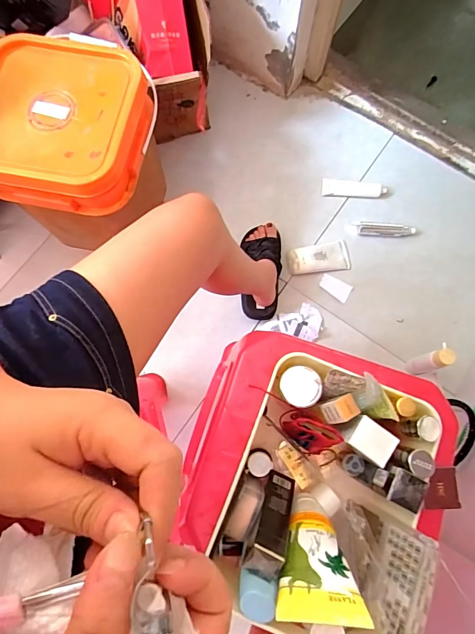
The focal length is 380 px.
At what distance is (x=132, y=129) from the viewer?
2.336 ft

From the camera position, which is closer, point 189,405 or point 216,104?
point 189,405

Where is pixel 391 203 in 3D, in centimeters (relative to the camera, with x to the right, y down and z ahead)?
(43.6, -32.1, 107.4)

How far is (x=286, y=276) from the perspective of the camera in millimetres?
991

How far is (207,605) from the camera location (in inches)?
6.39

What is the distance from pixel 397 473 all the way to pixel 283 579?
137 mm

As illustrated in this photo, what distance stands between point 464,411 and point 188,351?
2.114 feet

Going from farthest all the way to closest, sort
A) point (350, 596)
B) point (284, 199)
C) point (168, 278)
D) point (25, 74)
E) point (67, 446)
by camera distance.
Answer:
1. point (284, 199)
2. point (25, 74)
3. point (168, 278)
4. point (350, 596)
5. point (67, 446)

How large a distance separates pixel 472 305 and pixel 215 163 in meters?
0.814

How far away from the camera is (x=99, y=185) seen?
66.8cm

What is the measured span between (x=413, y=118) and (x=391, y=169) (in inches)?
9.27

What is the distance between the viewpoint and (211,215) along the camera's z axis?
1.707ft

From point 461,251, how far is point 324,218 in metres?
0.398

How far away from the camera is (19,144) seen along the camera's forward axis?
684mm

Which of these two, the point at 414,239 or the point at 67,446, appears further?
the point at 414,239

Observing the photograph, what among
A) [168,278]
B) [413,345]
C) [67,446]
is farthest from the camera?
[413,345]

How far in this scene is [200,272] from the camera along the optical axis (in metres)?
0.527

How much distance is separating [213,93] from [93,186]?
67.8 cm

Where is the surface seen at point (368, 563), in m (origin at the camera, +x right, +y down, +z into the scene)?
(0.123, 0.231, 0.356)

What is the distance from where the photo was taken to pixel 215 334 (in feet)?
3.149

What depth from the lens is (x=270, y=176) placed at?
1.094 meters

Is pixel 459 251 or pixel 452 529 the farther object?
pixel 459 251

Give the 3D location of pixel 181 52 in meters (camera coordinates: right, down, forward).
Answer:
(-0.129, -0.611, 0.880)
